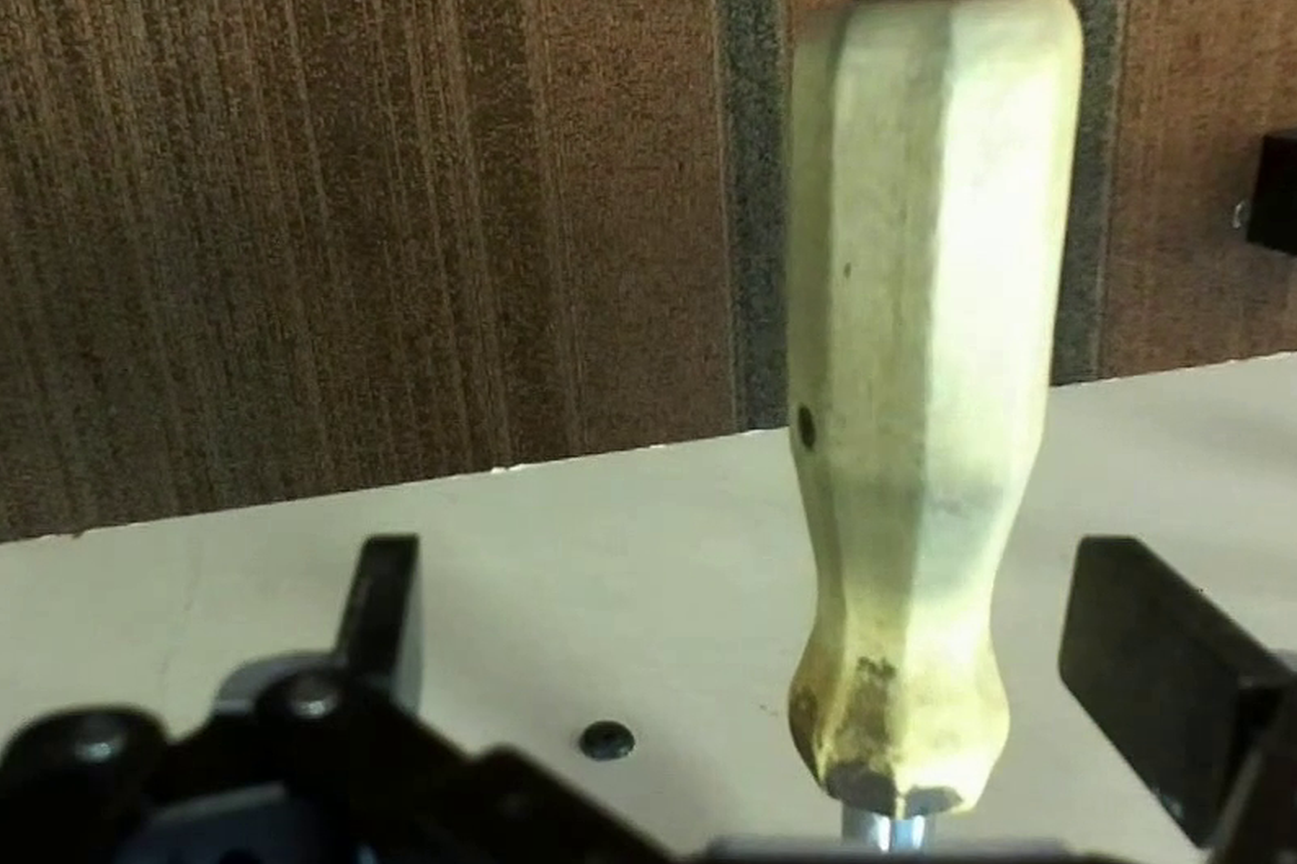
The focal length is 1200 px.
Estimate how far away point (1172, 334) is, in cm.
119.3
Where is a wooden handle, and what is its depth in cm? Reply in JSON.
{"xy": [931, 75], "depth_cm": 14.1}
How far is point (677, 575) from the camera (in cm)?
33.9
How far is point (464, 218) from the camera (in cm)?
98.8
